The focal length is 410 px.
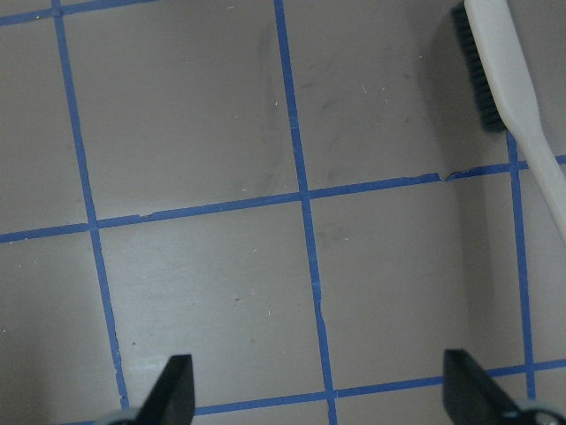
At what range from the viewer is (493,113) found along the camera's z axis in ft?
1.502

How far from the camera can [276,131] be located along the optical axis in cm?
46.2

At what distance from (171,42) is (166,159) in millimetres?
129

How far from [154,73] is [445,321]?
0.437 m

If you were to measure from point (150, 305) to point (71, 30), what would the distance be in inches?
12.66

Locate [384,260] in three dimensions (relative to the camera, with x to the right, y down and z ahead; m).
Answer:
(0.115, 0.056, 0.475)

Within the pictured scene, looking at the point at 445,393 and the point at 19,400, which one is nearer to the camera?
the point at 445,393

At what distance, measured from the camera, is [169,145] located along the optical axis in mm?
464

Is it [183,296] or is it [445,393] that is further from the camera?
[183,296]

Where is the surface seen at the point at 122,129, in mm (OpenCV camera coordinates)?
(-183, -93, 463)

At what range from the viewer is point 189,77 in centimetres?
45.7

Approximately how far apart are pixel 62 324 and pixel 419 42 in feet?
1.710

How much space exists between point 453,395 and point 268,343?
1.211ft

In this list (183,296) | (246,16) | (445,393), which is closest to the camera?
(445,393)

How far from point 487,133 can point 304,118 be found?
8.10 inches

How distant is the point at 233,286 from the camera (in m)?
0.480

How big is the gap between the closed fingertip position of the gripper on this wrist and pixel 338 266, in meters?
0.320

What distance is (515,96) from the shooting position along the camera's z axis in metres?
0.402

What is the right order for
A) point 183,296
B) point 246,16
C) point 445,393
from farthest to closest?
point 183,296 → point 246,16 → point 445,393

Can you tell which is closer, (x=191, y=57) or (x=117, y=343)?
(x=191, y=57)

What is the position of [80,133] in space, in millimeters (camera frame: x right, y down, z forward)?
(-230, -89, 463)

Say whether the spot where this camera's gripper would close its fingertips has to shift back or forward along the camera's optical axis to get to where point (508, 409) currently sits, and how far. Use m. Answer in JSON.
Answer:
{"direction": "back", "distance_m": 0.051}

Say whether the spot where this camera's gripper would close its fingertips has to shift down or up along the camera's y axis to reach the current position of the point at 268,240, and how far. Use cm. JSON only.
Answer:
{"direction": "up", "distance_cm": 2.6}

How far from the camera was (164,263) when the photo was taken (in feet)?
1.566

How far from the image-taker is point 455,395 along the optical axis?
135 millimetres

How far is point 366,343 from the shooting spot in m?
0.485

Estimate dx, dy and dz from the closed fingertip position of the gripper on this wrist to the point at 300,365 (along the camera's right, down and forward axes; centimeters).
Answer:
(0.6, 12.3, 32.8)
